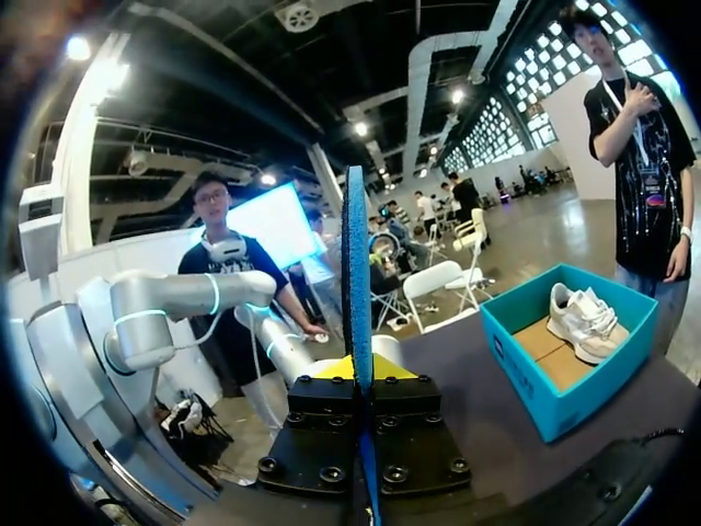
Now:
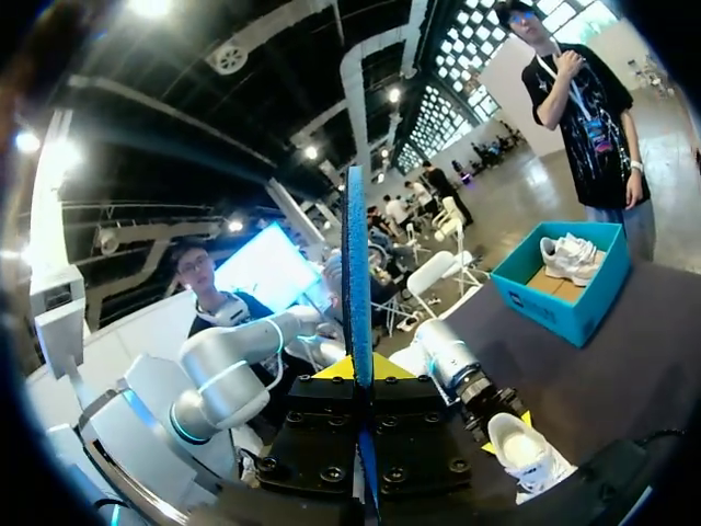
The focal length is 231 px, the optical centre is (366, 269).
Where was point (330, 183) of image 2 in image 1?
[372, 164]
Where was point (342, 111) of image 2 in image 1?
[401, 97]
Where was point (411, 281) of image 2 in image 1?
[407, 282]
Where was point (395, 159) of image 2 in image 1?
[443, 159]
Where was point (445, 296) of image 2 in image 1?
[444, 307]
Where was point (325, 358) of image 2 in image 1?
[263, 335]
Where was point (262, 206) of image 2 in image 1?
[299, 167]
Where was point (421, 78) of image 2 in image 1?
[487, 87]
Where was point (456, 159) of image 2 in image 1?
[500, 176]
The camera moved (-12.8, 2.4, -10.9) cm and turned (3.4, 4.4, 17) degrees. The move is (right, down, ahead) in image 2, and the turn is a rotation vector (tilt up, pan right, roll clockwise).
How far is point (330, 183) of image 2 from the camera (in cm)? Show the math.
Match in image 1: (372, 164)
Lens distortion: too large to triangulate
Estimated depth ≈ 716.1 cm
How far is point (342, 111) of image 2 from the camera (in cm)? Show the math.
Match in image 1: (401, 97)
Lens distortion: too large to triangulate
Estimated depth ≈ 488.0 cm
